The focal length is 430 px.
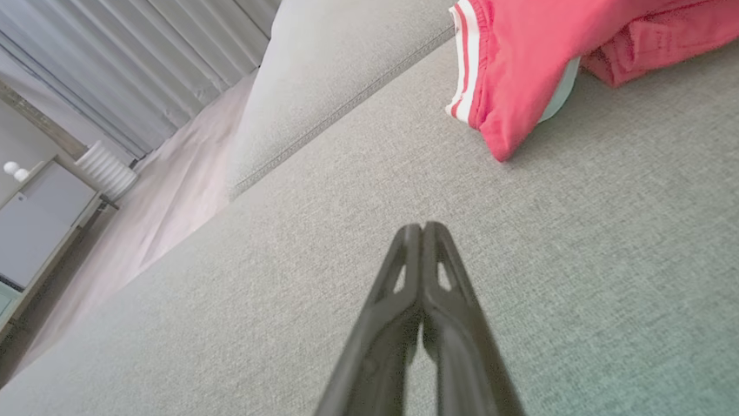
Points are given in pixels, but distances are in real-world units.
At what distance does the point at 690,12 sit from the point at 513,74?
8.3 centimetres

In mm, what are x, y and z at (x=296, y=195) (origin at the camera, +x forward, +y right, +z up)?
(350, -57, 10)

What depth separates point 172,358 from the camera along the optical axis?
294 mm

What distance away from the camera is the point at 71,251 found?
2861 mm

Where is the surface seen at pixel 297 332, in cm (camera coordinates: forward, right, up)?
(23.1, -3.7, -6.5)

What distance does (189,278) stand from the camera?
1.205 feet

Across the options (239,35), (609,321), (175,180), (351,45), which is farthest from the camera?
(239,35)

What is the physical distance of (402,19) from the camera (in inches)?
24.27

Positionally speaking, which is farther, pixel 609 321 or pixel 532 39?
pixel 532 39

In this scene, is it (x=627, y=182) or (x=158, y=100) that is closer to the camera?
(x=627, y=182)

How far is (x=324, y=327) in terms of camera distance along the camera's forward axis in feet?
0.72

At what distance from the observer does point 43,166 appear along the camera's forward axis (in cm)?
264.3

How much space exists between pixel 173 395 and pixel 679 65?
33.1 cm

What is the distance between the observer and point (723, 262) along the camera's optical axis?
0.429ft

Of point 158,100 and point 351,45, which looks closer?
point 351,45

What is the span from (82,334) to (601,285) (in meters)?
0.49

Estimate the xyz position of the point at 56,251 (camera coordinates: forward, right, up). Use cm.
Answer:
(242.4, -164.5, -22.8)

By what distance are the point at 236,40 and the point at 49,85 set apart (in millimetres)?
1425

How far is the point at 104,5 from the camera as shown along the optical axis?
321.1 cm

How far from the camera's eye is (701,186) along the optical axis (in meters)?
0.15

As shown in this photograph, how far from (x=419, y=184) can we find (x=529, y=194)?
73 mm

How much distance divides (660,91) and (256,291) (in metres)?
0.26

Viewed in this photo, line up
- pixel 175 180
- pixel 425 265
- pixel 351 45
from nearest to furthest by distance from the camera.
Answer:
pixel 425 265
pixel 351 45
pixel 175 180
